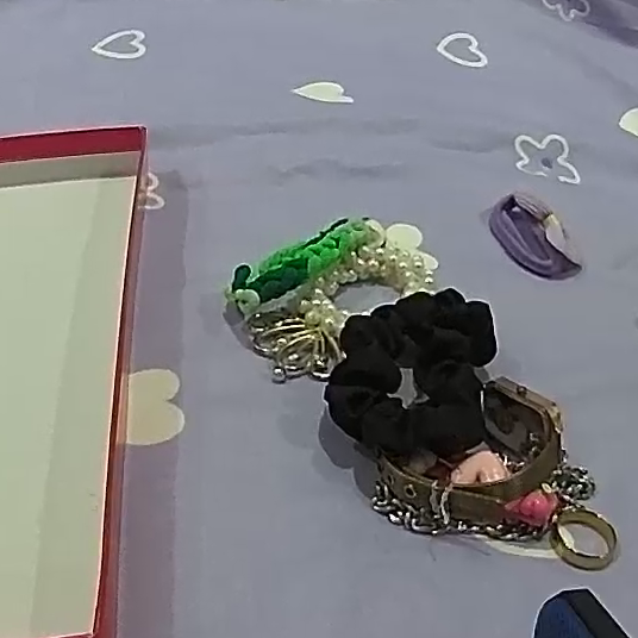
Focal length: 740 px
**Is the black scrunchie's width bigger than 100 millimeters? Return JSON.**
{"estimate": false}

